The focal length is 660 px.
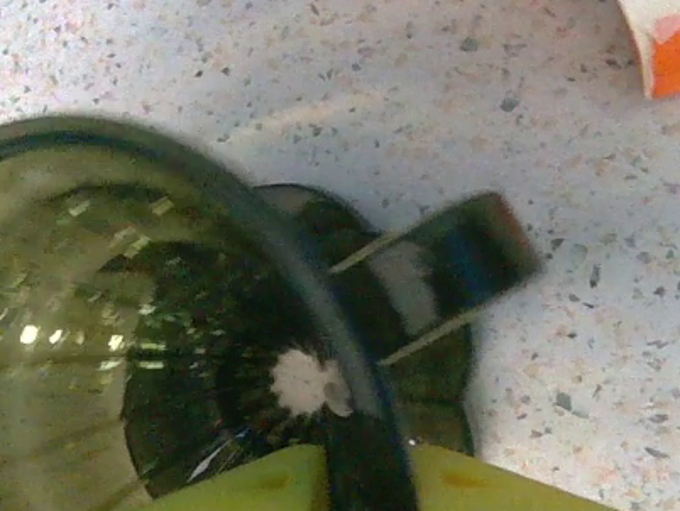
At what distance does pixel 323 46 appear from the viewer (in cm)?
16.8

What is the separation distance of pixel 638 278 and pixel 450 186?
1.81 inches

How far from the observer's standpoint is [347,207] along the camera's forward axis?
0.165 metres

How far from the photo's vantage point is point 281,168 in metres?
0.172

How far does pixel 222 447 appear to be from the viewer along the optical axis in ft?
0.475

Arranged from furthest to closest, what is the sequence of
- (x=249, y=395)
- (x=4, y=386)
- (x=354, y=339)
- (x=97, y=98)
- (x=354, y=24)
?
(x=97, y=98) > (x=354, y=24) > (x=249, y=395) > (x=4, y=386) > (x=354, y=339)

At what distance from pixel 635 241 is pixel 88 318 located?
11.3cm

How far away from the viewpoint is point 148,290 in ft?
0.420

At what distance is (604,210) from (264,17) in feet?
0.326

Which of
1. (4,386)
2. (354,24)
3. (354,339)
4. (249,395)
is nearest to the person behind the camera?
(354,339)

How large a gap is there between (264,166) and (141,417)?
70 millimetres

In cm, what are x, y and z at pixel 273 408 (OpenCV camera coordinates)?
(-1.4, 3.3, 14.5)

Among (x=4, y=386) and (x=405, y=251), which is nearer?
(x=405, y=251)

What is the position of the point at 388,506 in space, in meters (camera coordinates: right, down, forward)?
(0.005, 0.027, 0.071)

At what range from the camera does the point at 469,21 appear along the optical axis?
15.4cm

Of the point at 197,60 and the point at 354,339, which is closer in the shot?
the point at 354,339

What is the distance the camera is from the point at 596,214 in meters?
0.143

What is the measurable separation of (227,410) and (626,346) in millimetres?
87

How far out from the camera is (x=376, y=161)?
0.533ft

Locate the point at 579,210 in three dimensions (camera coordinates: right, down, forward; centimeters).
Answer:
(5.3, -1.0, 14.5)

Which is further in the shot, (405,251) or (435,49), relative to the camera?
(435,49)

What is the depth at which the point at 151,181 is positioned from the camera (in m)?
0.093

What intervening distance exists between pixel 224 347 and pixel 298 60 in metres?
0.078
